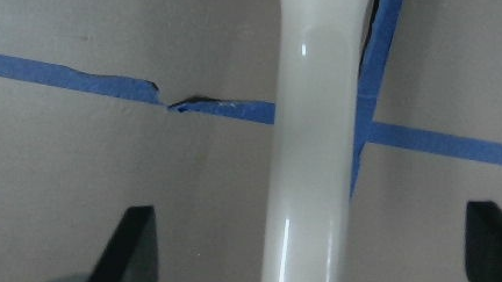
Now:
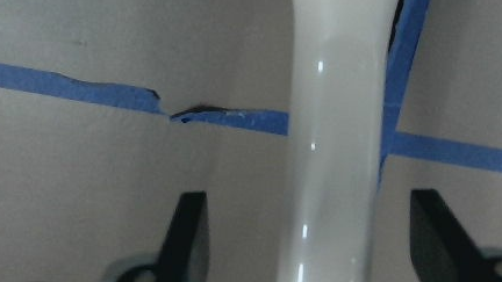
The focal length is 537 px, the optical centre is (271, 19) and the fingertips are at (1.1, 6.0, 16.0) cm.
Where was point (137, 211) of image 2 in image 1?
[135, 196]
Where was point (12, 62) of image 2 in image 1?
[23, 55]
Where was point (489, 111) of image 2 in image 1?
[456, 103]
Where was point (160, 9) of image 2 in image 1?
[161, 8]
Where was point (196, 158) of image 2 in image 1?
[191, 145]
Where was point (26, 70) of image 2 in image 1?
[36, 63]
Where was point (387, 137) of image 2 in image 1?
[365, 126]
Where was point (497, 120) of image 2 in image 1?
[463, 111]
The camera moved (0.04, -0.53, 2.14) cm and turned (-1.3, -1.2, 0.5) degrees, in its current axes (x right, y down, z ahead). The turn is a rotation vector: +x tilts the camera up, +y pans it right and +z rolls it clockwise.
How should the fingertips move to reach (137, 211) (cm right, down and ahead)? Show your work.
Match in image 1: (135, 196)
Lens distortion: small
Corrected for the turn = (135, 196) rotated by (1.3, 1.2, -0.5) degrees = (149, 183)
Shift in y = 183 - 211 = -28 px
Pixels from centre = 183 - 19 = 164 px
Depth = (focal length * move down - pixels from centre * move ahead) / shift = (537 * (-0.53) - 164 * 2.14) / (-28) = (-284.61 - 350.96) / (-28) = -635.57 / (-28) = 22.7 cm
Right of the camera = (x - centre x) * depth / focal length = (137 - 271) * 22.7 / 537 = -5.7 cm
Down from the camera = (y - centre y) * depth / focal length = (211 - 19) * 22.7 / 537 = 8.1 cm
Offset = (right, down, depth) - fingertips = (-5.7, 8.1, 22.7) - (1.1, 6.0, 16.0) = (-6.8, 2.1, 6.7) cm
Between the fingers? no
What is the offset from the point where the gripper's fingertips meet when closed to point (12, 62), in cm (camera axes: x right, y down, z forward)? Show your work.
Match in image 1: (23, 55)
Lens distortion: small
Corrected for the turn = (23, 55) rotated by (1.3, 1.2, -0.5) degrees = (37, 45)
Shift in x = 37 - 12 = 25 px
Pixels from centre = 37 - 271 = -234 px
Depth = (focal length * move right - pixels from centre * move ahead) / shift = (537 * 0.04 - (-234) * 2.14) / 25 = (21.48 - (-500.76)) / 25 = 522.24 / 25 = 20.9 cm
Right of the camera = (x - centre x) * depth / focal length = (12 - 271) * 20.9 / 537 = -10.1 cm
Down from the camera = (y - centre y) * depth / focal length = (62 - 19) * 20.9 / 537 = 1.7 cm
Offset = (right, down, depth) - fingertips = (-10.1, 1.7, 20.9) - (1.1, 6.0, 16.0) = (-11.2, -4.3, 4.9) cm
Between the fingers? no
